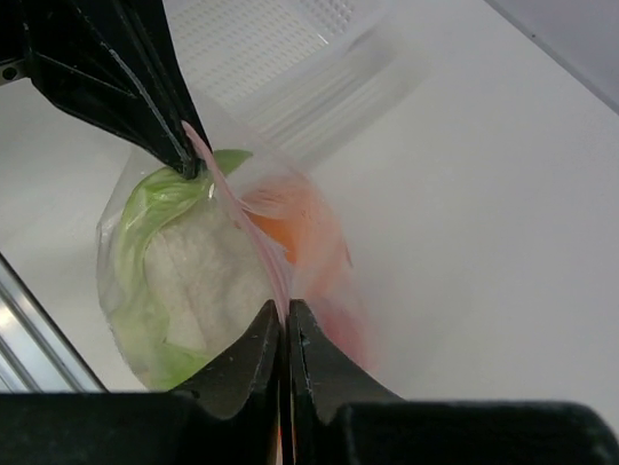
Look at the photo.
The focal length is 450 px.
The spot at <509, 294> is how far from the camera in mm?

508 millimeters.

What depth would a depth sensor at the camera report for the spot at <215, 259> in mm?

182 millimeters.

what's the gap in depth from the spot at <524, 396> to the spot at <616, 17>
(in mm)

97 millimeters.

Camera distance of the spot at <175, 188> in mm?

196 millimeters.

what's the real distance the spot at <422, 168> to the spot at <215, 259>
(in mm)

415 millimeters.

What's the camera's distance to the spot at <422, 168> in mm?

548 millimeters.

